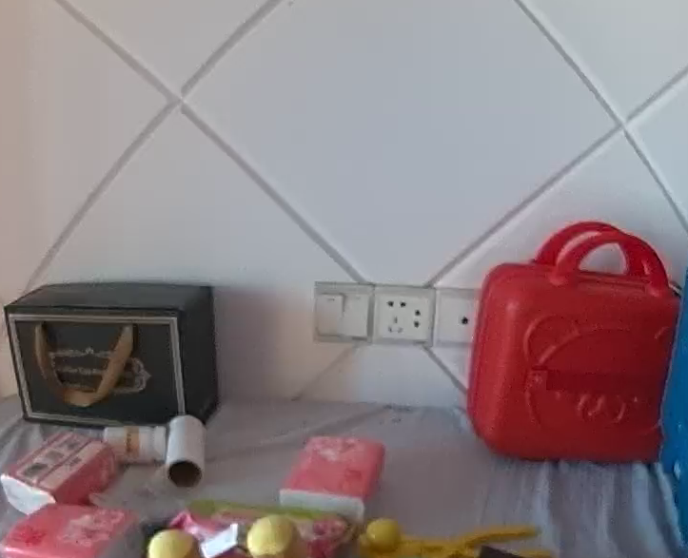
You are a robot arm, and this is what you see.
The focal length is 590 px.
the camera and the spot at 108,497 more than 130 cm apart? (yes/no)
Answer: no
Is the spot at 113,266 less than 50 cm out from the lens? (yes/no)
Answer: no
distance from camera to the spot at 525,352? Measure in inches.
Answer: 25.4
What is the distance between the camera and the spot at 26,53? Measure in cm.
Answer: 73.7
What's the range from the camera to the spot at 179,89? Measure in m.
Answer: 0.753
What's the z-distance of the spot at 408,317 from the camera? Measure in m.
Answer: 0.814
